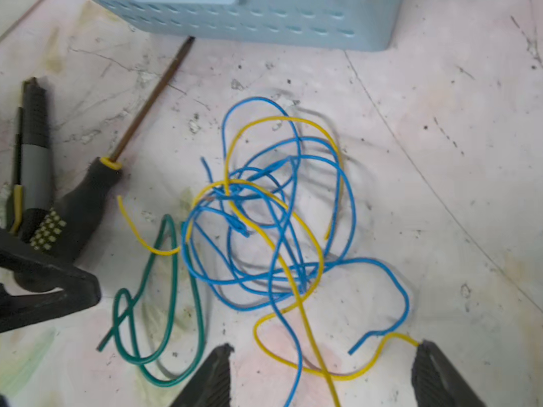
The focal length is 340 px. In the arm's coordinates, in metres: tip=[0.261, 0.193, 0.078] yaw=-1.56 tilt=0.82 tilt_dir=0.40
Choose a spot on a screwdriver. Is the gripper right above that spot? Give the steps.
Screwdriver: at (87, 199)
Spot straight below the gripper: (375, 330)
Error right in the image ≈ -0.186 m
Error up in the image ≈ 0.066 m
Image right, in the arm's axes = (cos(yaw), sin(yaw)) = (cos(-1.56), sin(-1.56)) = (0.011, -1.000)
Image up, in the arm's axes = (-sin(yaw), cos(yaw)) = (1.000, 0.011)
Move = error right · image right + error up · image up = -0.186 · (0.011, -1.000) + 0.066 · (1.000, 0.011) = (0.064, 0.187) m
Target = tip + move = (0.261, 0.193) + (0.064, 0.187) = (0.325, 0.380) m
Length of the move = √(0.064² + 0.187²) = 0.198 m
Lined up (within 0.02 m)? 0.198 ≥ 0.02, so no
